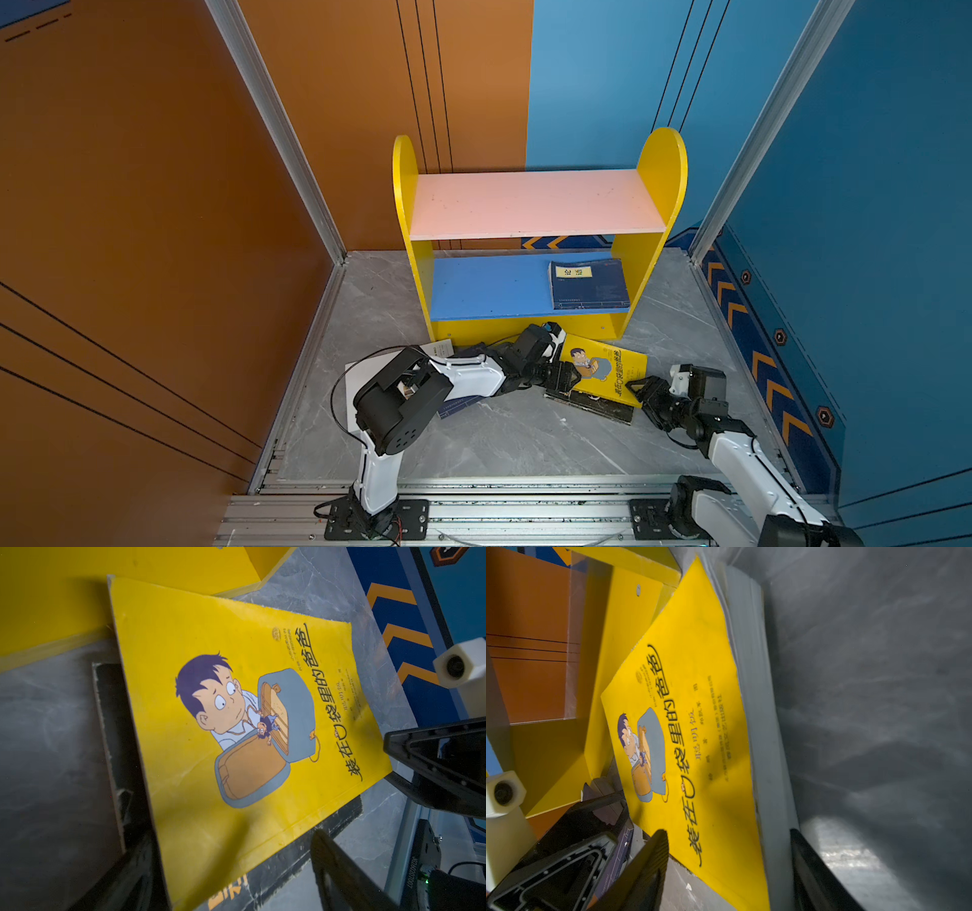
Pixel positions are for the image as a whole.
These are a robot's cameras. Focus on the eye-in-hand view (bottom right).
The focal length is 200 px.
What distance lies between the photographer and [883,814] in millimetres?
87

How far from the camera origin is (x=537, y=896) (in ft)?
0.50

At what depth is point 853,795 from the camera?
0.305ft

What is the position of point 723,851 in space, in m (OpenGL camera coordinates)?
(-0.003, -0.062, -0.113)

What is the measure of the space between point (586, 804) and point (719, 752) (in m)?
0.22

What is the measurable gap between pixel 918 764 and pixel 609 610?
12.24 inches

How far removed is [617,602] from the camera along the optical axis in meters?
0.22

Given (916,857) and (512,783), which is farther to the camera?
(512,783)

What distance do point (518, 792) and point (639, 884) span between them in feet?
0.70

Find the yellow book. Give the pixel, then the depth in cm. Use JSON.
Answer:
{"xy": [686, 736], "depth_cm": 11.9}

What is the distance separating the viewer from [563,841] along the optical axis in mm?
214

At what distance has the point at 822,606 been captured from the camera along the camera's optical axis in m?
0.09

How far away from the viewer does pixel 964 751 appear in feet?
0.22

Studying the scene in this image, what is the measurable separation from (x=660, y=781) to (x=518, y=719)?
0.89 meters

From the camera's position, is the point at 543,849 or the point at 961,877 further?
the point at 543,849

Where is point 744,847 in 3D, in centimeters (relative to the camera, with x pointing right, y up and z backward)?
(0.7, -5.3, -9.9)

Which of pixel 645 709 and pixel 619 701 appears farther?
pixel 619 701

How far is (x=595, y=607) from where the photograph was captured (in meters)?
0.28
